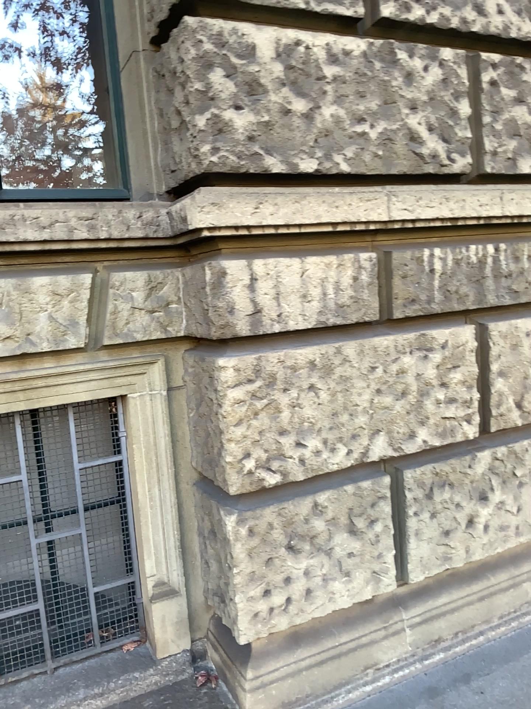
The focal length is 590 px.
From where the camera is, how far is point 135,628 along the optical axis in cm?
230

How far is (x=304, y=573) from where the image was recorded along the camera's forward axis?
2.04 m

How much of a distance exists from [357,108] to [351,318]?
2.35 feet

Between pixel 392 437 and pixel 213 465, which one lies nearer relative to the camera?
pixel 213 465

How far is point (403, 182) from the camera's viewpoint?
2098mm

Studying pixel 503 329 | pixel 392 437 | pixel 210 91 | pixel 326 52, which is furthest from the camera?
pixel 503 329

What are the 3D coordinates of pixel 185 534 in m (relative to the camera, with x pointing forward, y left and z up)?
(2.26, 0.30, -0.72)

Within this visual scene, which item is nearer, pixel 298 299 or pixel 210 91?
pixel 210 91

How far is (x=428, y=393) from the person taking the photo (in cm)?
222

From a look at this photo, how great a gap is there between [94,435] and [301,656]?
3.58 feet

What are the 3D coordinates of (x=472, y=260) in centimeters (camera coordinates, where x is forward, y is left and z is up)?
(229, -81, 34)

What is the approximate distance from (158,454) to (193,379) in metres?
0.33

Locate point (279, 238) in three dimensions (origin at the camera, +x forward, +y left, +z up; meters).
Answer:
(2.00, -0.05, 0.37)

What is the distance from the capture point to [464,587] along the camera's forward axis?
2400 millimetres

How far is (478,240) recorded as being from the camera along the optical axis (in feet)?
7.58

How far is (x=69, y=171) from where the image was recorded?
2.26m

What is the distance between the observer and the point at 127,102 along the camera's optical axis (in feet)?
6.93

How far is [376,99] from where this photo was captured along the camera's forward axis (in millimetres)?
2035

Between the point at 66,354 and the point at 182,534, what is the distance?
2.72ft

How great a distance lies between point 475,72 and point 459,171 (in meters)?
0.39

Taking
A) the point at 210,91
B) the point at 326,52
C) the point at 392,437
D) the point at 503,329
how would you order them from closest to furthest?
the point at 210,91 < the point at 326,52 < the point at 392,437 < the point at 503,329

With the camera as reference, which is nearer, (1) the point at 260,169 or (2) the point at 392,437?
(1) the point at 260,169

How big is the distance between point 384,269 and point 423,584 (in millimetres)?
1249
